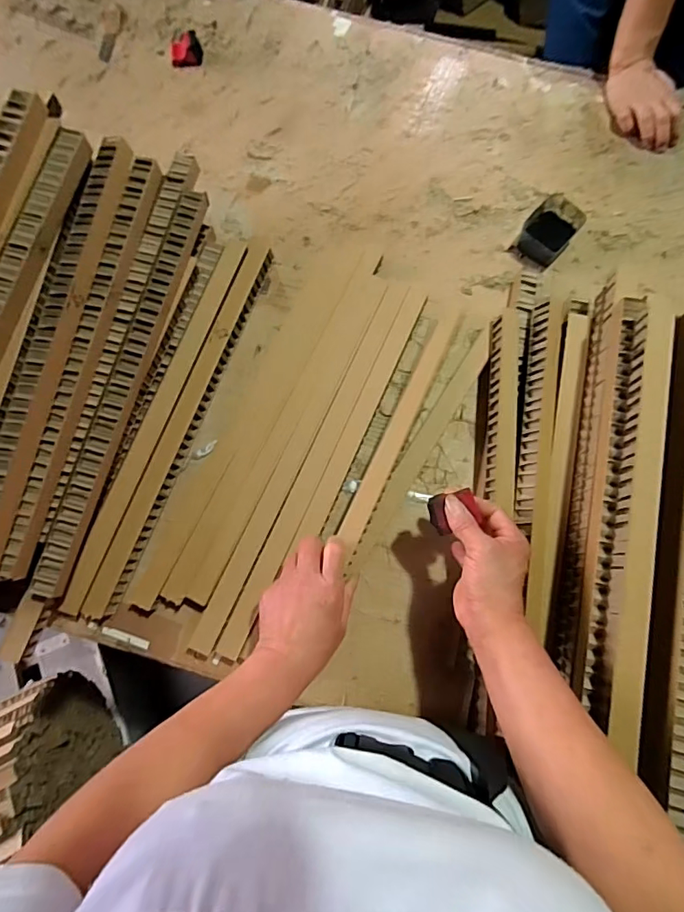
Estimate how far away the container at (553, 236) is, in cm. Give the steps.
Endpoints: (569, 200), (522, 259)
True size ≈ 10.3 cm
Size in pixels = √((569 - 522)² + (259 - 200)²) = 75 px
Focal length ≈ 490 px
Distance = focal length × true size / size in pixels = 490 × 10.3 / 75 = 67.3 cm
